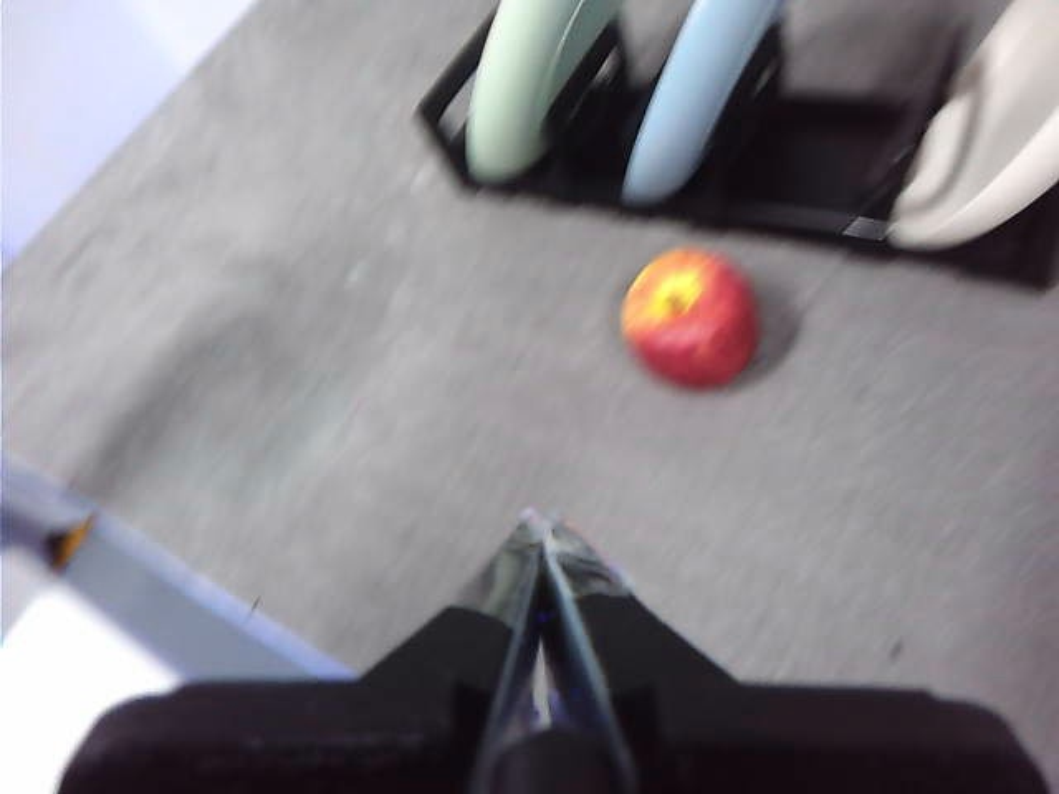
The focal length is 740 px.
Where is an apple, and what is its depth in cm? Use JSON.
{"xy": [689, 315], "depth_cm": 37.6}
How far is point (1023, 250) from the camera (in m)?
0.375
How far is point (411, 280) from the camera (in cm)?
55.6
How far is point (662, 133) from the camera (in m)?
0.371
